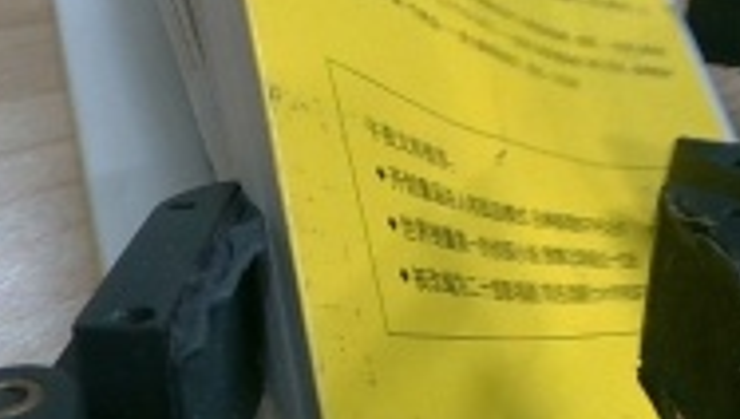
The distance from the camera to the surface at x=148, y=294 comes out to 3.1 inches.
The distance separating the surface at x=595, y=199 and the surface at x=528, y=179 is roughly 0.7 inches.
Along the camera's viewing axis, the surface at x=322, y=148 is 4.4 inches out.
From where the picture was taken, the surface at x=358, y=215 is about 4.6 inches away.
